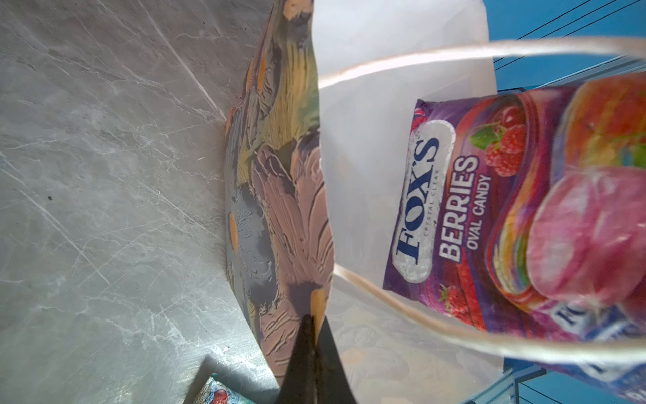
Next: the spot at [315, 346] or the spot at [193, 294], which is closer to the camera? -> The spot at [315, 346]
Distance of the spot at [63, 222] from the lens? -> 23.4 centimetres
Less than 20 centimetres between the lens and the spot at [196, 171]? -> Nope
the depth at the spot at [120, 36]? -> 26.4 centimetres
How far is the spot at [63, 222] from the spot at [102, 99]? -> 13.2 centimetres
How far is the spot at [120, 36] away from the spot at [196, 171]? -> 16.5 centimetres
Could you estimate how far the spot at [102, 99] is from the camera? -> 25.4 centimetres
Estimate how far the spot at [134, 45] lies from the spot at [315, 346] in the physical scene. -> 36.6 centimetres
